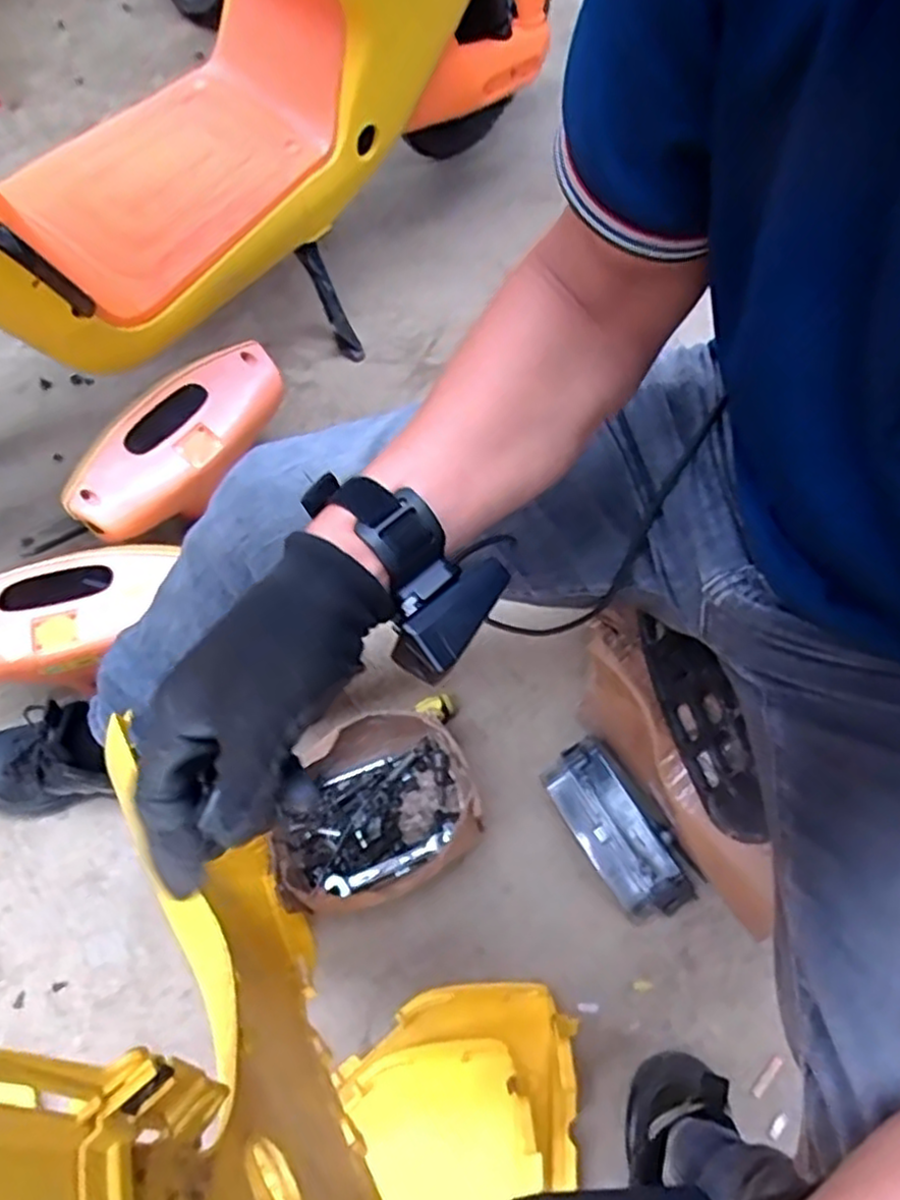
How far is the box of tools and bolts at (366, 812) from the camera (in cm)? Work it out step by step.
Edge pixels: (272, 832), (482, 832)
Real size ~ 21.8 cm
Size in pixels = 482 - 272 = 210 px
Focal length ~ 720 px
Depth = focal length * real size / size in pixels = 720 * 21.8 / 210 = 74.7 cm
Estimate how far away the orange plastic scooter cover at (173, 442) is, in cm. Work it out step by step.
Edge pixels: (252, 340), (102, 540)
Real size ~ 30.3 cm
Size in pixels = sqrt((252 - 102)**2 + (540 - 340)**2) = 250 px
Depth = focal length * real size / size in pixels = 720 * 30.3 / 250 = 87.3 cm
